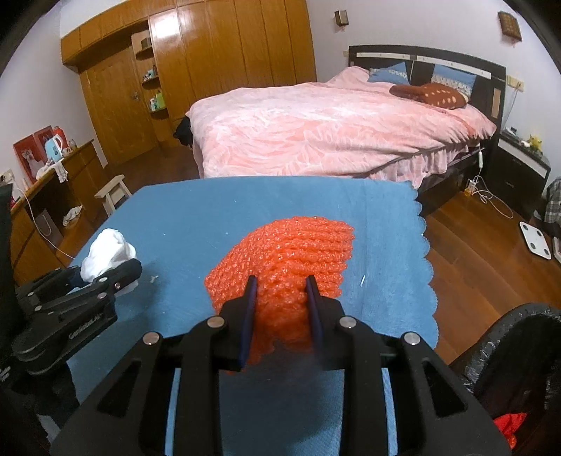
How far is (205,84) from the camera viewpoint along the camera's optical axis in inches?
86.97

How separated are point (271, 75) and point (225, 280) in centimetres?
324.8

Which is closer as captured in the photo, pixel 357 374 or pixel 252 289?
pixel 357 374

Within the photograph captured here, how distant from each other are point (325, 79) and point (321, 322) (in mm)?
3483

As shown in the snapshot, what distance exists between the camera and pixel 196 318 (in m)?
0.19

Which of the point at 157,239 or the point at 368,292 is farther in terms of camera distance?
the point at 157,239

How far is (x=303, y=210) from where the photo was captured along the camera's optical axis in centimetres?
28.5

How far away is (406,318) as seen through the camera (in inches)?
6.18

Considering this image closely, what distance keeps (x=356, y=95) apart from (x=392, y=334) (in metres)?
1.22

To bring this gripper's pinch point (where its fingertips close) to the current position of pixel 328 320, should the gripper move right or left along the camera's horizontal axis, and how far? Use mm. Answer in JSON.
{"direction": "right", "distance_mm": 18}

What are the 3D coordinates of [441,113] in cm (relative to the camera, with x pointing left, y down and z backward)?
(-83.1, -60.9, -76.3)

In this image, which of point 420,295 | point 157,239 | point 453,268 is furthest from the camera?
point 453,268

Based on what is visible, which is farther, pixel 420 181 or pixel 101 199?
pixel 101 199

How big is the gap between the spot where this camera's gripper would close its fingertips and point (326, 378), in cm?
8.3

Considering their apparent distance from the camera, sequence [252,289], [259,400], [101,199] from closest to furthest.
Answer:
[252,289], [259,400], [101,199]

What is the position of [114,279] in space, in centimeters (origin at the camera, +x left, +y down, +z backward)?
(12.3, 3.6, -12.0)

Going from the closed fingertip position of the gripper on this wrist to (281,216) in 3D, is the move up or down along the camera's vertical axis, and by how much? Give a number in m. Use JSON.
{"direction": "up", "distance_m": 0.054}

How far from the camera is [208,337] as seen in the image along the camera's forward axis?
0.07 m

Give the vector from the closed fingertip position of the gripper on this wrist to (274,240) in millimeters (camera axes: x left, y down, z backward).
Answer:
(6, -30, -7)

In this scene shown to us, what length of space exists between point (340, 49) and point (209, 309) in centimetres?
317.7

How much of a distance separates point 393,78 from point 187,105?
243.2cm

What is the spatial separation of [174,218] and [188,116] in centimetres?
147.3

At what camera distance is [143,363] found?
48 mm

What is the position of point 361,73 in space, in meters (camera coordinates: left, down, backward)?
(-0.820, -1.605, -1.663)

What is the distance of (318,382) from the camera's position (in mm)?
131

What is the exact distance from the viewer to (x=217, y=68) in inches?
84.12

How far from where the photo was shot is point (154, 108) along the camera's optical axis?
2170 millimetres
